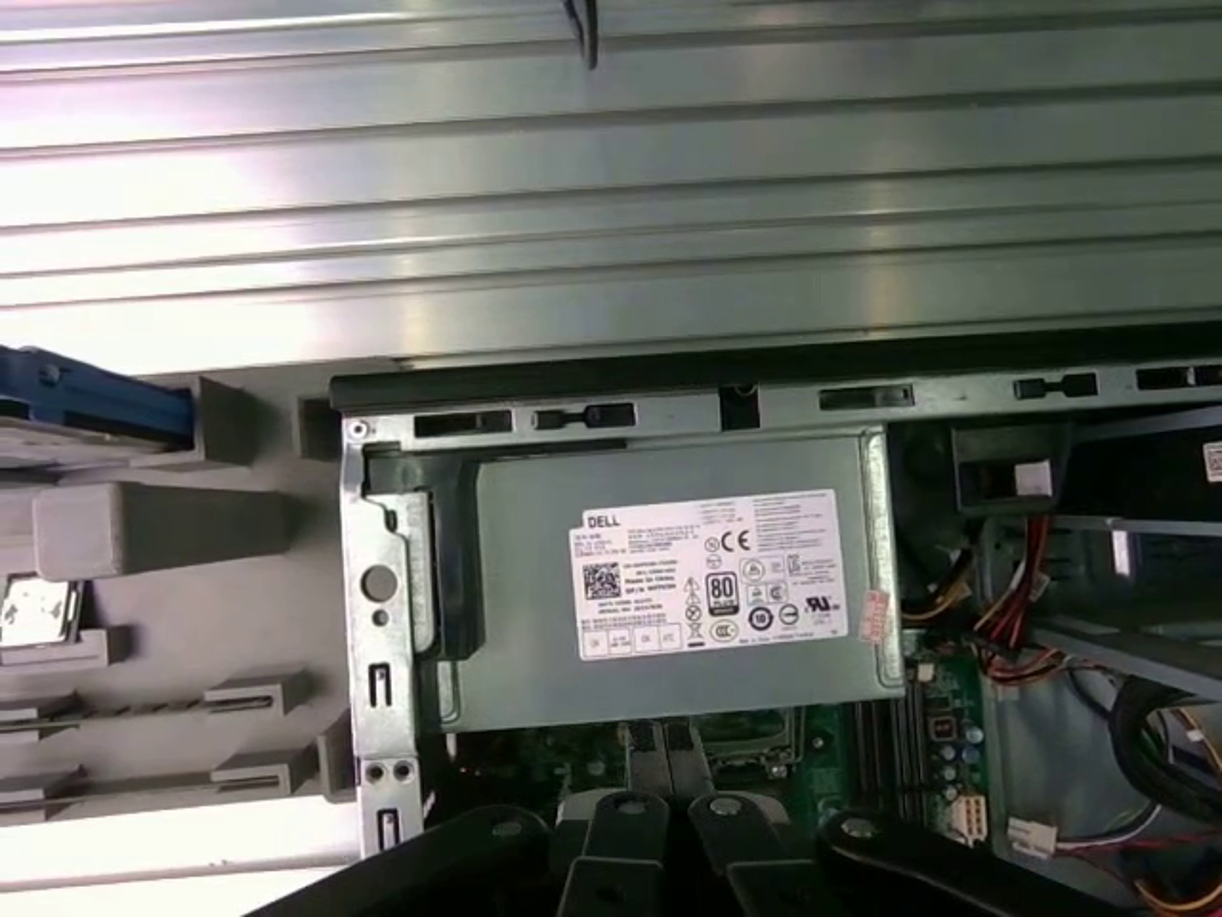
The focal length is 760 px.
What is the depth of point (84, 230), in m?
0.377
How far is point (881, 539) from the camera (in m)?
0.217
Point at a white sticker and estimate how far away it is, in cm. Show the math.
Location: (736, 572)
Edge pixels: (573, 587), (841, 563)
Size in pixels = √((841 − 573)² + (587 − 563)²) = 269 px
Real size ≈ 7.7 cm
Depth = focal length × real size ÷ size in pixels = 760 × 7.7 ÷ 269 = 21.8 cm
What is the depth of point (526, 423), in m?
0.207
